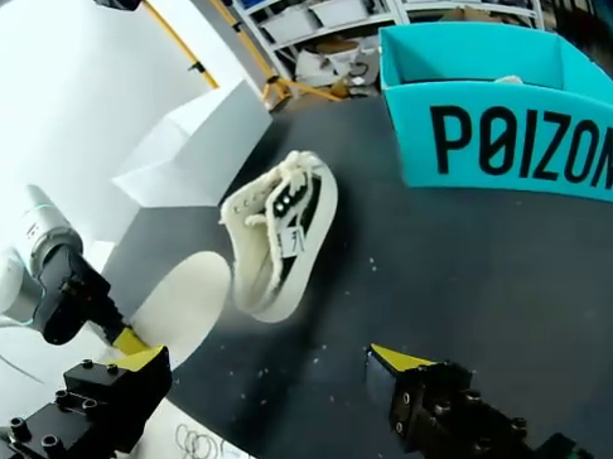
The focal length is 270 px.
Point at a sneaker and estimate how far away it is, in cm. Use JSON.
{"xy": [275, 230], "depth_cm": 29.4}
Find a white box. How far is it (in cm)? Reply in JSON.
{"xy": [193, 141], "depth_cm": 46.4}
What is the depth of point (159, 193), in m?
0.602
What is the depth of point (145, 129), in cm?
151.8
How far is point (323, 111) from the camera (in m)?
0.535
